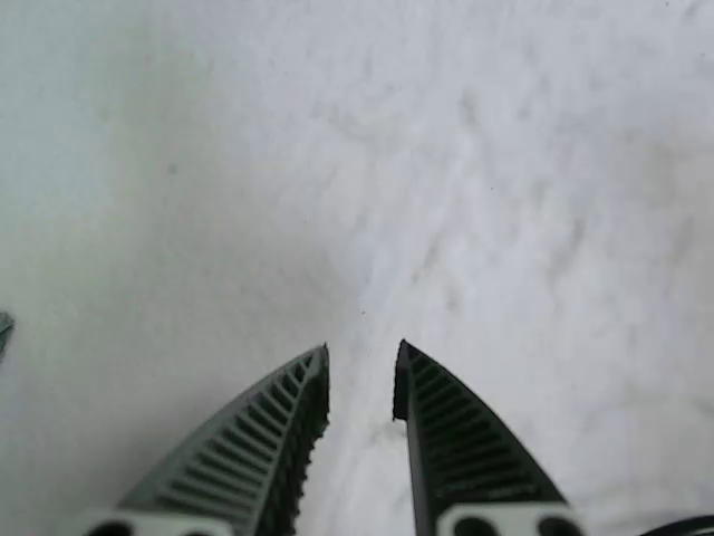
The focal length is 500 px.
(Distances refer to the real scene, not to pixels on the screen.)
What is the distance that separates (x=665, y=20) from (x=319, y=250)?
0.14 metres

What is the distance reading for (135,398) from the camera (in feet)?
0.59

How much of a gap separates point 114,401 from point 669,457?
185 millimetres

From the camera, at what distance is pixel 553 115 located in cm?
16.9

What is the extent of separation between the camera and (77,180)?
193 millimetres

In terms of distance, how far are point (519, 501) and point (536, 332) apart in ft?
0.30

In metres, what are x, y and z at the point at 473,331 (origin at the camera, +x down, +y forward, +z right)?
(0.020, 0.166, 0.038)

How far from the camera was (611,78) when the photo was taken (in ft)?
0.55

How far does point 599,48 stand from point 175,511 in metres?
0.18

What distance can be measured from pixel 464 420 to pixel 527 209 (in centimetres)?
9.1

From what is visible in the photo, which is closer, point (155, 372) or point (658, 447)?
point (658, 447)

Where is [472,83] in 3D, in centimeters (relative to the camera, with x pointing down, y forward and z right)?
(-6.4, 17.4, 4.0)

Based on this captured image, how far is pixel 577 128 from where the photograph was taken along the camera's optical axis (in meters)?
0.17

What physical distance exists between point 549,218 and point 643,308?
4.0cm

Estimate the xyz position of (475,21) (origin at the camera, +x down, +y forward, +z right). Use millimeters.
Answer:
(-86, 176, 41)

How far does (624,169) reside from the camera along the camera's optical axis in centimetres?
16.4

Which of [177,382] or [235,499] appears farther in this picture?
[177,382]

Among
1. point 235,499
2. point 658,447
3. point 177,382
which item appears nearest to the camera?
point 235,499

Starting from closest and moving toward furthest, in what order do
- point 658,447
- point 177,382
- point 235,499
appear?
1. point 235,499
2. point 658,447
3. point 177,382

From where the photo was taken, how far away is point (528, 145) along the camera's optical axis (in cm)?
16.9

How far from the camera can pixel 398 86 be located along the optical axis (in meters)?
0.18

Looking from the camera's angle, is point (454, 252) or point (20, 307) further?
point (20, 307)

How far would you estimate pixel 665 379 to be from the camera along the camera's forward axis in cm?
15.6
